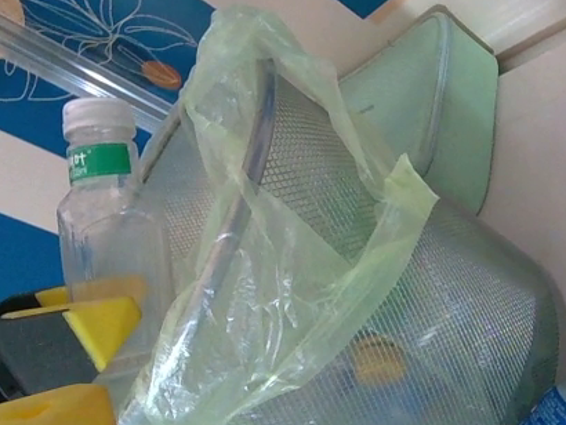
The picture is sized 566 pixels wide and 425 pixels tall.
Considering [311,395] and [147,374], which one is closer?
[147,374]

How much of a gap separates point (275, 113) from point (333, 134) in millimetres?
35

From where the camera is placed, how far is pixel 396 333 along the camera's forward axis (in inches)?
11.84

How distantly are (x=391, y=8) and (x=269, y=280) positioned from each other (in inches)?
17.66

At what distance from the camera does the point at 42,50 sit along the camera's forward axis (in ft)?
2.646

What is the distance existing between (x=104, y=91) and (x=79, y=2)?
0.509ft

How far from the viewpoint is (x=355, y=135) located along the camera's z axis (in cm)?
27.4

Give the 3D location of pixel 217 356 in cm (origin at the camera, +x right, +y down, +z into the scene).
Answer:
(-2.7, 6.0, 22.7)

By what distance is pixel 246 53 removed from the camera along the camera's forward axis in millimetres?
260

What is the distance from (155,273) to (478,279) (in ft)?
0.651

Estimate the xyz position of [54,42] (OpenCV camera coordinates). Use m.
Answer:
(-0.324, -0.243, 0.807)

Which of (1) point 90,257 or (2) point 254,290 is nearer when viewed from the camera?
(2) point 254,290

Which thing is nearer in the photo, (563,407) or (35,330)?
(35,330)

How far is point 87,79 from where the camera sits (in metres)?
0.833

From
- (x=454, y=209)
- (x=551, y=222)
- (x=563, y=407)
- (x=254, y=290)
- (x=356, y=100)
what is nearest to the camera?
(x=254, y=290)

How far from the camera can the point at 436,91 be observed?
49.2 centimetres

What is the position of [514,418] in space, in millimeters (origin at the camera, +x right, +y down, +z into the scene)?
(151, 135, 338)

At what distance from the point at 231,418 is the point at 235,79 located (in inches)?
6.20

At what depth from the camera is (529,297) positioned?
0.360 metres

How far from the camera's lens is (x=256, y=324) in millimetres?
232

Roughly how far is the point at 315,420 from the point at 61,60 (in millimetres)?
706

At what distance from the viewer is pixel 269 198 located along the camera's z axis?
240mm

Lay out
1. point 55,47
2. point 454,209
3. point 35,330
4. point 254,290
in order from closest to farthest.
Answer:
1. point 254,290
2. point 35,330
3. point 454,209
4. point 55,47
